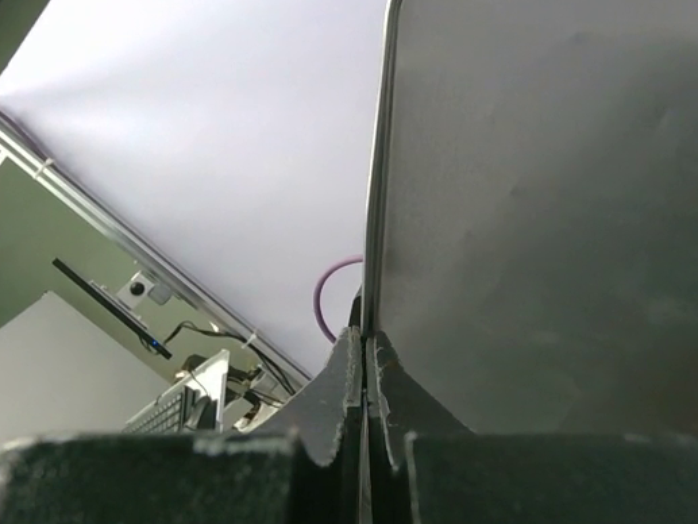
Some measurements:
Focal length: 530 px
**How far do you reckon point (296, 349) is from point (513, 427)? Answer in metres. No need to be exact.**
0.66

**what is the distance from camera to point (296, 349) minus the distance to point (146, 128)
Answer in metres. No need to be exact.**
0.13

**How far is point (81, 169) from me, looking through this camera? Answer in metres. No need to be exact.**
0.75

**depth from camera for point (108, 227)
Answer in metres. No need to be exact.**
0.76

